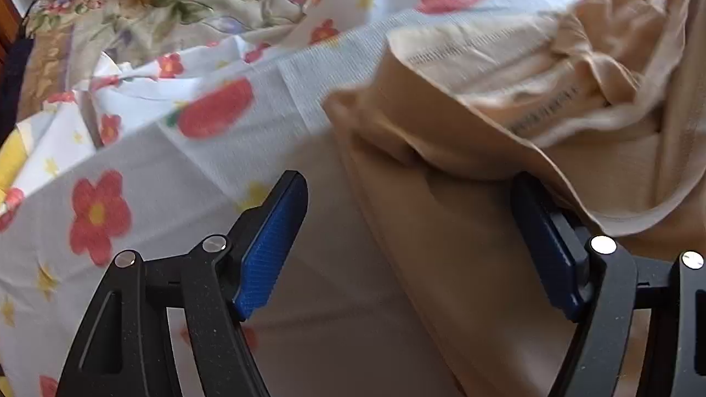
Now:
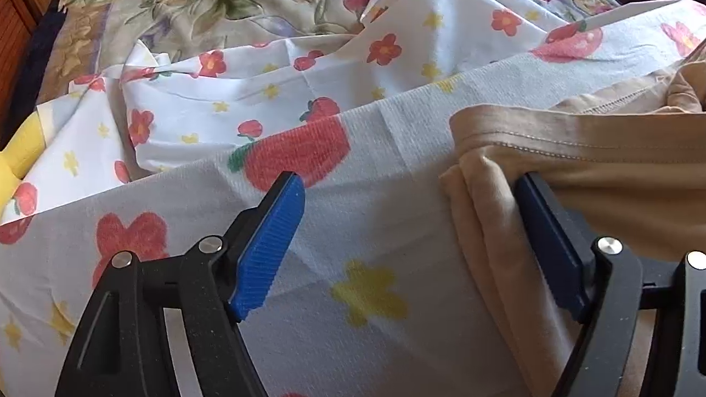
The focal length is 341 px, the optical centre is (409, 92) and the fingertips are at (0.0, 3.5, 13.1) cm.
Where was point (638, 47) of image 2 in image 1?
out of view
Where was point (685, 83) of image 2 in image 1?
[576, 20]
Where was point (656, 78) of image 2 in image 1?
[541, 15]
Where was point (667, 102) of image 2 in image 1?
[554, 39]
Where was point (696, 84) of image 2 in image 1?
[588, 21]
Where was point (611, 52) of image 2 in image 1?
[498, 1]
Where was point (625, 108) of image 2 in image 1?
[496, 42]
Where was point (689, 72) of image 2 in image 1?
[583, 11]
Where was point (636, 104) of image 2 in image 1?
[511, 38]
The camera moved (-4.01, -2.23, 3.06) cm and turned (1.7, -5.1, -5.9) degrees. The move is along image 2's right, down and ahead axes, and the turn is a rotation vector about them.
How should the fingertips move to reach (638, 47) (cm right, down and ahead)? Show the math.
In image 1: out of view, so can't triangulate
Estimated depth ≈ 18.9 cm
Right of the camera ≈ 15.3 cm
Down from the camera ≈ -3.0 cm
Offset = (right, down, depth) − fingertips = (15.3, -3.0, 18.9) − (0.0, 3.5, 13.1) = (15.3, -6.5, 5.8) cm
Is that point where the fingertips would close? no
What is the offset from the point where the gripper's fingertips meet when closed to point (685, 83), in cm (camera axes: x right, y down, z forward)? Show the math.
In image 1: (576, 20)
Lens distortion: too large to triangulate
Estimated depth ≈ 14.2 cm
Right of the camera ≈ 15.3 cm
Down from the camera ≈ -0.5 cm
Offset = (right, down, depth) − fingertips = (15.3, -0.5, 14.2) − (0.0, 3.5, 13.1) = (15.3, -4.0, 1.1) cm
Is that point where the fingertips would close? no
